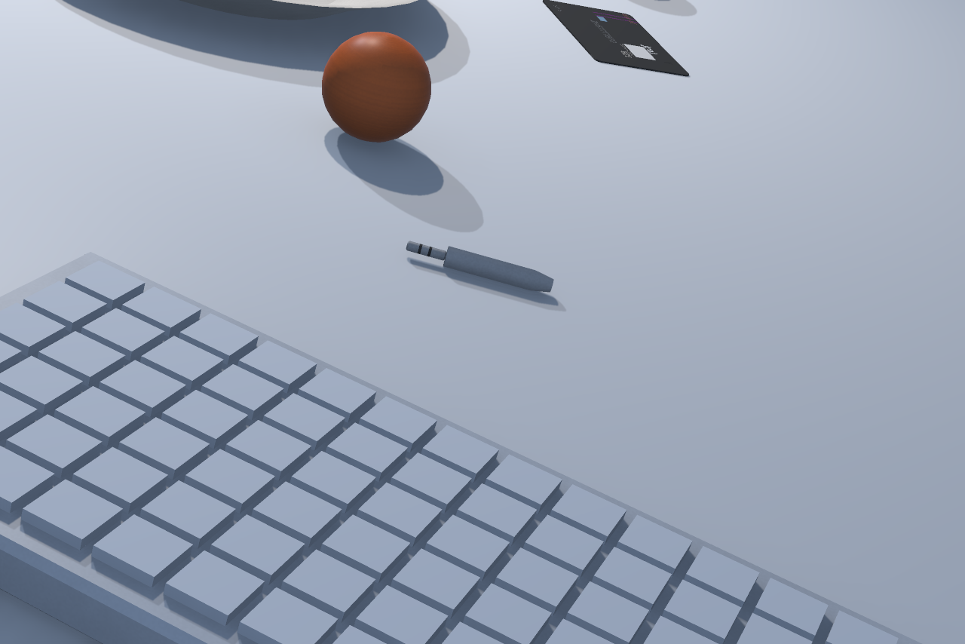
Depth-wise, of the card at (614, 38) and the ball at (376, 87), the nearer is the ball.
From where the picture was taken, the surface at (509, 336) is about 0.553 meters away.
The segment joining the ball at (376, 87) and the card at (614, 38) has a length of 0.273 meters.
